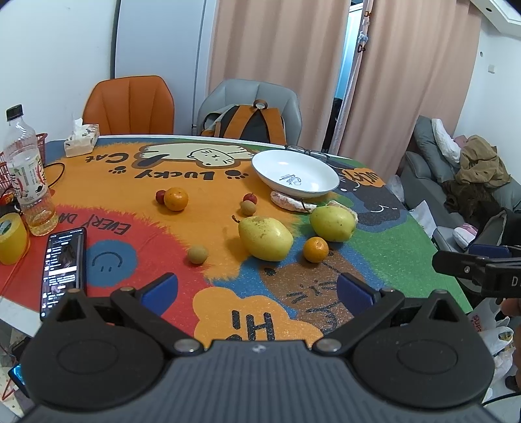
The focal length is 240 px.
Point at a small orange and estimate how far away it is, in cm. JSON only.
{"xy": [315, 250], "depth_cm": 35.1}
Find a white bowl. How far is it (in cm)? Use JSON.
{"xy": [299, 175], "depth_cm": 58.6}
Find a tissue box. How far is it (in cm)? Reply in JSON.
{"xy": [80, 143], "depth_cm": 52.1}
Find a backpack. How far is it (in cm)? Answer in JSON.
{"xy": [256, 122], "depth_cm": 96.0}
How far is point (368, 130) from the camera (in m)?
1.791
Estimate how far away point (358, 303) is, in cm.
10.9
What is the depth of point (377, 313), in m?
0.074
